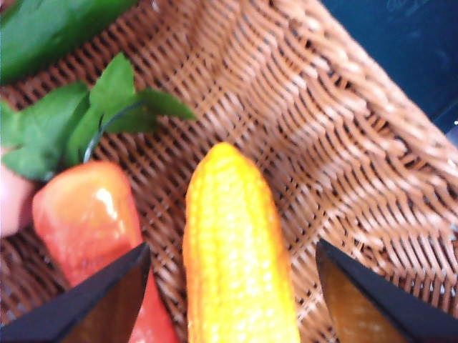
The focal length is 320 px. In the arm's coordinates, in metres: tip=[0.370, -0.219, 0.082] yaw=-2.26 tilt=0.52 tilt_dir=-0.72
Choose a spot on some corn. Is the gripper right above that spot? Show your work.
Corn: at (239, 257)
Where the gripper would land: (236, 249)
Offset right in the image ≈ 0.001 m
Offset up in the image ≈ -0.003 m
Image right, in the arm's axes = (cos(yaw), sin(yaw)) = (cos(-2.26), sin(-2.26)) = (-0.636, -0.772)
Image up, in the arm's axes = (-sin(yaw), cos(yaw)) = (0.772, -0.636)
Move = offset right × image right + offset up × image up = 0.001 × (-0.636, -0.772) + (-0.003) × (0.772, -0.636) = (-0.003, 0.001) m
Target = tip + move = (0.370, -0.219) + (-0.003, 0.001) = (0.367, -0.218) m
Distance to move = √((-0.003)² + 0.001²) = 0.003 m
Lined up (within 0.02 m)? 0.003 < 0.02, so yes
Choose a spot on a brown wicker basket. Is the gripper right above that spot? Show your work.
Brown wicker basket: at (343, 143)
Where the gripper would land: (236, 249)
Offset right in the image ≈ 0.049 m
Offset up in the image ≈ 0.046 m
Image right, in the arm's axes = (cos(yaw), sin(yaw)) = (cos(-2.26), sin(-2.26)) = (-0.636, -0.772)
Image up, in the arm's axes = (-sin(yaw), cos(yaw)) = (0.772, -0.636)
Move = offset right × image right + offset up × image up = 0.049 × (-0.636, -0.772) + 0.046 × (0.772, -0.636) = (0.004, -0.067) m
Target = tip + move = (0.370, -0.219) + (0.004, -0.067) = (0.374, -0.286) m
Distance to move = √(0.004² + (-0.067)²) = 0.067 m
Lined up (within 0.02 m)? 0.067 ≥ 0.02, so no
